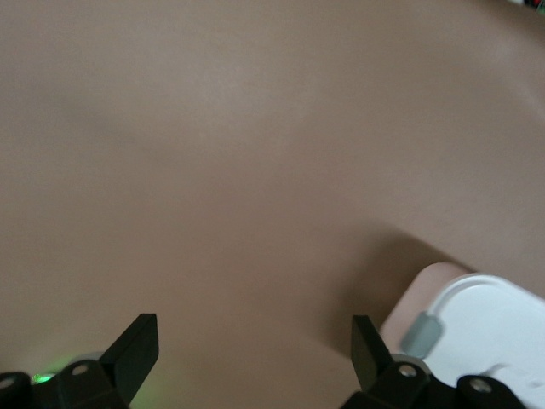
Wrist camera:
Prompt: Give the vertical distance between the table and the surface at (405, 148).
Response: 0.0 inches

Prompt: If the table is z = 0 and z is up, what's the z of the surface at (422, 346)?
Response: 6.2 inches

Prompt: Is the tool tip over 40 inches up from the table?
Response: no

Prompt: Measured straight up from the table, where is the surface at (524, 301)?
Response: 6.0 inches

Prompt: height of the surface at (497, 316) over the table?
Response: 6.0 inches

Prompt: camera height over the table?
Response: 22.7 inches

